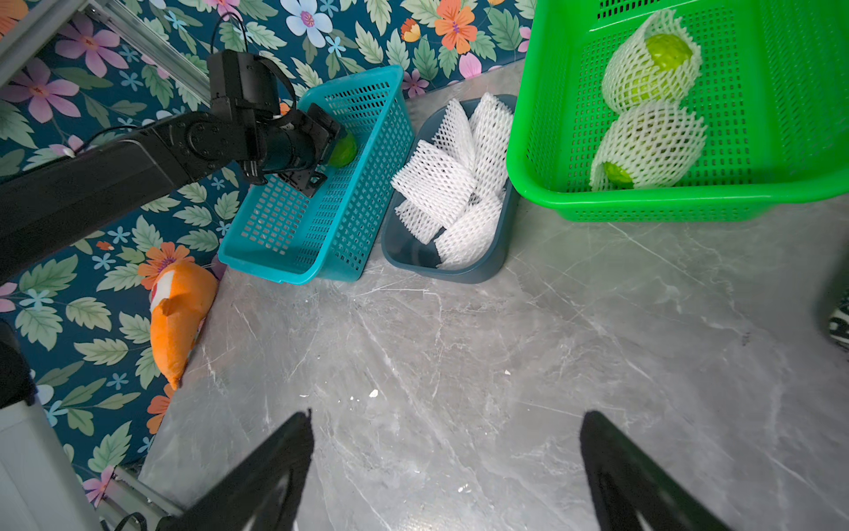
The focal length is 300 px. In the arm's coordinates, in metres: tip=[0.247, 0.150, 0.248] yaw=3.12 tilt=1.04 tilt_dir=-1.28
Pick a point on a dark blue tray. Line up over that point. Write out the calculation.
Dark blue tray: pixel (408, 253)
Going straight down, the gripper lands at: (557, 434)
Offset right in the picture ≈ -0.162 m
Offset up in the picture ≈ 0.212 m
Picture right, in the arm's axes = (cos(yaw), sin(yaw)) = (cos(3.12), sin(3.12)) = (-1.000, 0.022)
Picture up, in the arm's axes = (-sin(yaw), cos(yaw)) = (-0.022, -1.000)
Move = offset right · picture right + offset up · picture up = -0.162 · (-1.000, 0.022) + 0.212 · (-0.022, -1.000) = (0.157, -0.216) m
Goal = tip + move = (0.247, 0.150) + (0.157, -0.216) = (0.404, -0.066) m
Length of the move = √(0.157² + (-0.216)²) = 0.267 m
Lined up already (within 0.02 m)? 0.267 ≥ 0.02, so no
